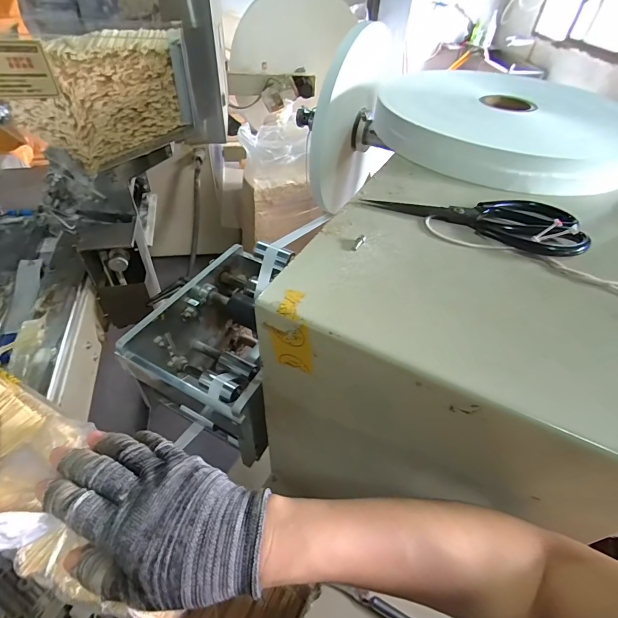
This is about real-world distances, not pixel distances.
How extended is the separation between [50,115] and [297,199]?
1.027 meters

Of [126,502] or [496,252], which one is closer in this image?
[126,502]

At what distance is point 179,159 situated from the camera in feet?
5.991

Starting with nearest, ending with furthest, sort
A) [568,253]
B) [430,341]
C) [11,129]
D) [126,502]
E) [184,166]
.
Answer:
[126,502] → [430,341] → [568,253] → [11,129] → [184,166]

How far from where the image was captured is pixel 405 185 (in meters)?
0.498

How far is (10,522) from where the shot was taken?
0.736 ft

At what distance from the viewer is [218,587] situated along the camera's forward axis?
8.59 inches

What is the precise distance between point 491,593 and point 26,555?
316mm

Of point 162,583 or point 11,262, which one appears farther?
point 11,262

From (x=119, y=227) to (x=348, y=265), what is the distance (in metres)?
1.025

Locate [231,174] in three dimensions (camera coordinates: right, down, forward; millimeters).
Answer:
(-564, -983, 2644)

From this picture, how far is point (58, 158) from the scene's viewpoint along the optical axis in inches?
40.86

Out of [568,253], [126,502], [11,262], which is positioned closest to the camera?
[126,502]

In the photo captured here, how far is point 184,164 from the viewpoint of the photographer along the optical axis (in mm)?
1844

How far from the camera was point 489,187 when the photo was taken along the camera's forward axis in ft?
1.649

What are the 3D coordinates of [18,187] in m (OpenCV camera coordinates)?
(-1.230, -0.512, 1.530)

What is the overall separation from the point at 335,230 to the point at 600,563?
14.12 inches

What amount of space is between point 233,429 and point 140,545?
0.356 metres

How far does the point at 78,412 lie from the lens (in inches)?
34.52

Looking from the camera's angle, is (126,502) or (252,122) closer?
(126,502)

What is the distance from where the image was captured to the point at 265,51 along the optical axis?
2193 millimetres

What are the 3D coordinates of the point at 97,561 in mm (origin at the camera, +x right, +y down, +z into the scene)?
(-132, 158, 227)

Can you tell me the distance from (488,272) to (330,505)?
0.906 ft
